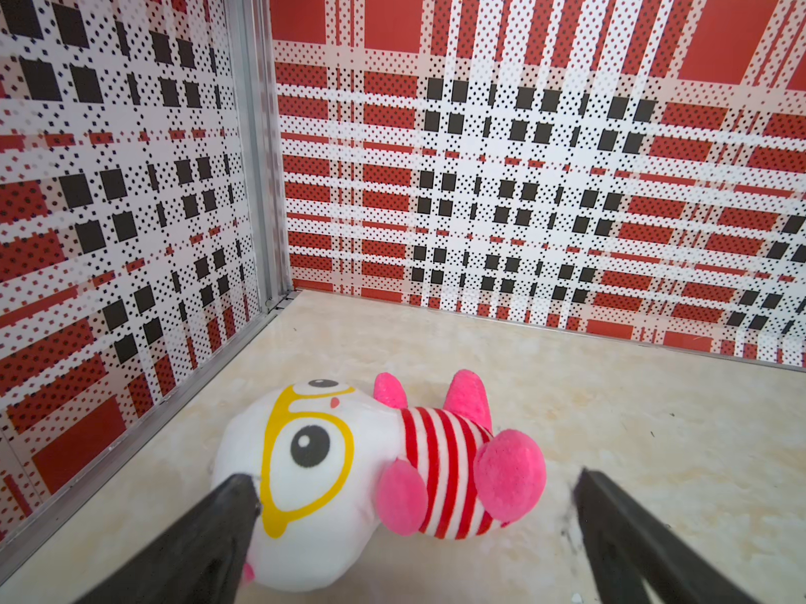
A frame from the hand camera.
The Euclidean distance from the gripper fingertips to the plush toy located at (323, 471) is 9.8 cm.
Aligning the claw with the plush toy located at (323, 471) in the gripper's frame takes 4.7 cm left and 6.6 cm down.
